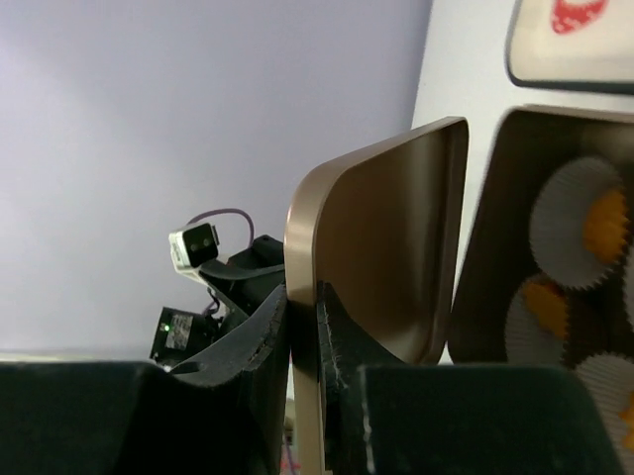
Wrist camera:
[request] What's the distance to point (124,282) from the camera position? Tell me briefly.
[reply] The camera is separated from point (124,282) by 890 mm.
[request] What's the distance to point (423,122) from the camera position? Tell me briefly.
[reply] Point (423,122) has a depth from the camera of 645 mm.
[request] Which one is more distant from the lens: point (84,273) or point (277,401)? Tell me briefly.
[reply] Comparing point (84,273) with point (277,401), the object at greater depth is point (84,273).
